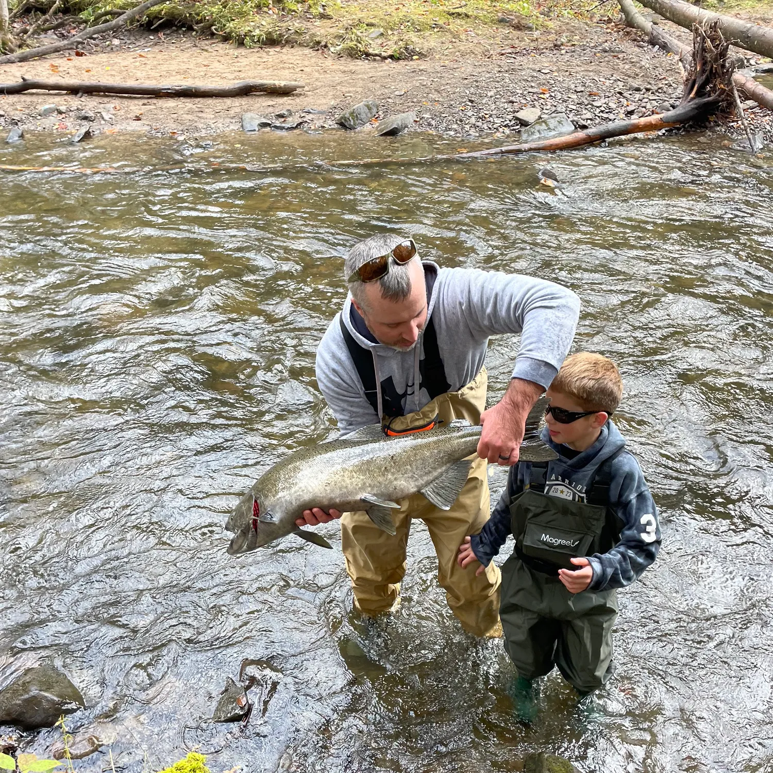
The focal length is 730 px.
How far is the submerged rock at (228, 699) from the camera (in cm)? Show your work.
Opposite edges: (229, 677), (229, 721)
Real span ≈ 23.0 cm
Span in pixels = 721 − 677 = 44 px
Distance = focal length × real span / span in pixels = 730 × 23.0 / 44 = 381.6 cm
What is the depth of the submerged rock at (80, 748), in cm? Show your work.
Opposite edges: (52, 755), (103, 743)
Real span ≈ 25.4 cm
Span in pixels = √((103 − 52)² + (755 − 743)²) = 52 px
Distance = focal length × real span / span in pixels = 730 × 25.4 / 52 = 356.6 cm
